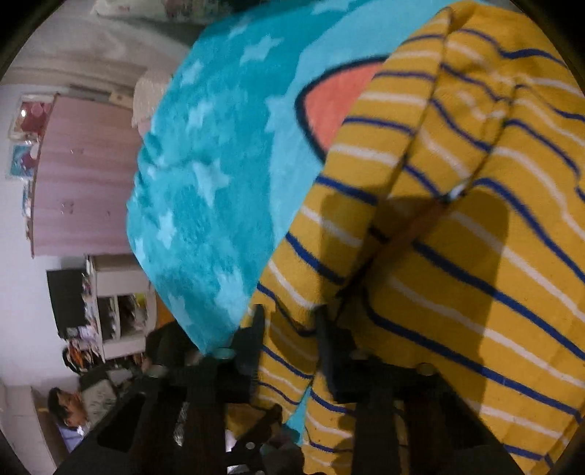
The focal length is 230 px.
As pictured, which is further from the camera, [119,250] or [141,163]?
[119,250]

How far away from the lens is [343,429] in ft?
0.361

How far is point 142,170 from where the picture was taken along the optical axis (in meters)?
0.310

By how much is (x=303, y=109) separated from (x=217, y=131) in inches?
4.03

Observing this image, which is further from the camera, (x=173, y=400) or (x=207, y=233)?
(x=207, y=233)

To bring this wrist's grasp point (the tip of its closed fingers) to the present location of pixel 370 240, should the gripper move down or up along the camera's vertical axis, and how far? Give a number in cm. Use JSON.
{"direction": "up", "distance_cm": 4.2}

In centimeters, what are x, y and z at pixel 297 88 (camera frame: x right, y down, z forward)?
(0.7, -13.3, 15.0)

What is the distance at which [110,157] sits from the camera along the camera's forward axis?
111.7cm

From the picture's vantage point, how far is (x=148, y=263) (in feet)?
0.979

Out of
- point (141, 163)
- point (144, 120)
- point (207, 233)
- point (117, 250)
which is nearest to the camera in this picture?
point (207, 233)

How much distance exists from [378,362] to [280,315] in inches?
2.89

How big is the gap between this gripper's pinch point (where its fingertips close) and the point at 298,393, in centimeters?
7.1

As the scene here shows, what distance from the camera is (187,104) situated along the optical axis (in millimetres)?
241

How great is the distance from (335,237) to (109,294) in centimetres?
214.3

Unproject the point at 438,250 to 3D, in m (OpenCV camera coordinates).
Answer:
(0.065, 0.000, 0.083)

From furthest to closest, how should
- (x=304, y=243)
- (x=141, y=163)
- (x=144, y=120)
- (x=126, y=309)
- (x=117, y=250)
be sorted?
(x=126, y=309) > (x=117, y=250) > (x=144, y=120) > (x=141, y=163) > (x=304, y=243)

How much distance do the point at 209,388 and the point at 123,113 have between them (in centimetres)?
176.4

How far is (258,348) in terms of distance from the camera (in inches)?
3.34

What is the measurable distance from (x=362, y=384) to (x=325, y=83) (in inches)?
7.41

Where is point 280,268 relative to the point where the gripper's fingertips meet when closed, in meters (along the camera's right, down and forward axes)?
(-0.006, -0.027, 0.001)

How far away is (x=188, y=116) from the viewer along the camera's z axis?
237 millimetres

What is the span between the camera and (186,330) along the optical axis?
242 mm

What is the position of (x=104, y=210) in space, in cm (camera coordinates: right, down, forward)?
(-139.5, -30.7, 126.2)

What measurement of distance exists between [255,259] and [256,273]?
10mm

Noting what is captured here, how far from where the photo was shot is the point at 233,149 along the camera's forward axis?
188mm

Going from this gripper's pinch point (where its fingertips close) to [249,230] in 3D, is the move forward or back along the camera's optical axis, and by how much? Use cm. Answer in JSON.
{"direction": "forward", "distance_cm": 4.7}
